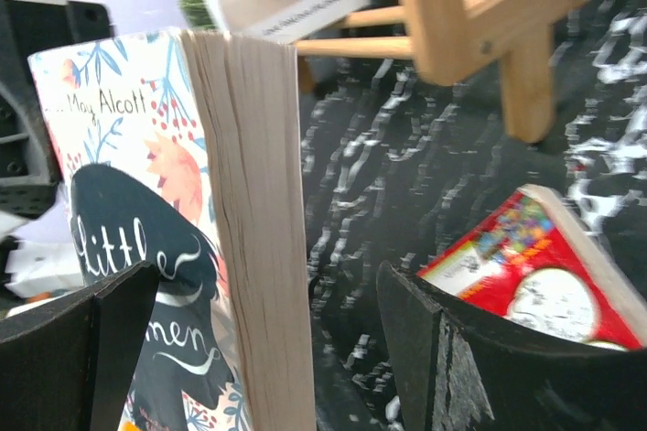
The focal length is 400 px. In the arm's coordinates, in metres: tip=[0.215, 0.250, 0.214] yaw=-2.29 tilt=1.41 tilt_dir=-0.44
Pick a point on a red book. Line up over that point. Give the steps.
Red book: pixel (525, 267)
Going straight down, the gripper lands at: (533, 308)
Gap right in the picture ≈ 0.001 m
Gap up in the picture ≈ 0.025 m
Picture right, in the arm's axes = (cos(yaw), sin(yaw)) = (cos(-2.29), sin(-2.29)) = (-0.659, -0.752)
Picture up, in the arm's axes = (-sin(yaw), cos(yaw)) = (0.752, -0.659)
Move = gap right × picture right + gap up × picture up = 0.001 × (-0.659, -0.752) + 0.025 × (0.752, -0.659) = (0.018, -0.017) m
Target = tip + move = (0.215, 0.250) + (0.018, -0.017) = (0.233, 0.233) m
Distance to move = √(0.018² + (-0.017)²) = 0.025 m
Lined up before moving (within 0.02 m)? 0.025 ≥ 0.02, so no
